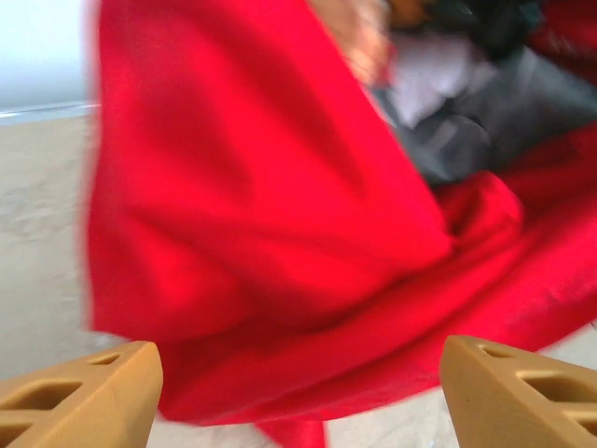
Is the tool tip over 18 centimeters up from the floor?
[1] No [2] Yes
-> [2]
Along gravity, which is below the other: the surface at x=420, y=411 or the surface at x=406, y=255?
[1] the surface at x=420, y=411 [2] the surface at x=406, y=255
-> [1]
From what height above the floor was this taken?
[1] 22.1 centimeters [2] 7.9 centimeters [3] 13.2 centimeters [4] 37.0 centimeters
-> [4]
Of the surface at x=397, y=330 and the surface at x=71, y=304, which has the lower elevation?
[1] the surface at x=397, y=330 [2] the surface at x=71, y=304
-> [2]
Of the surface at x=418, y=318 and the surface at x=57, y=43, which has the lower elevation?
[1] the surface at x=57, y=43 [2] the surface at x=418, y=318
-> [1]
